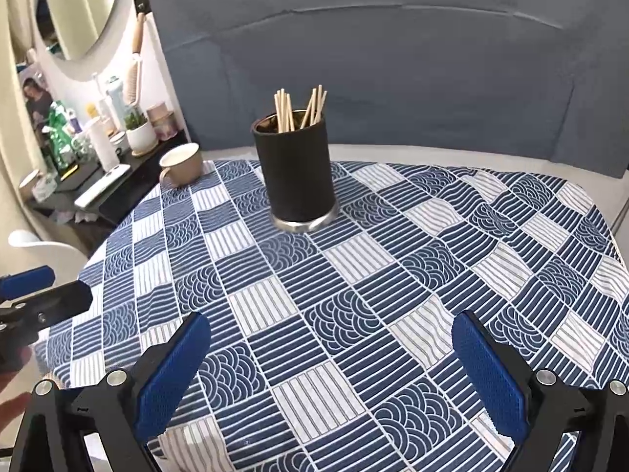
Input: In a horizontally mirrored copy of this shot, the black-sleeved metal cup sits on which side of the beige mug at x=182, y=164, right or left?
Output: left
Input: If the black-sleeved metal cup slides left in the image, does the sideways gap between it and the beige mug get smaller?
Output: yes
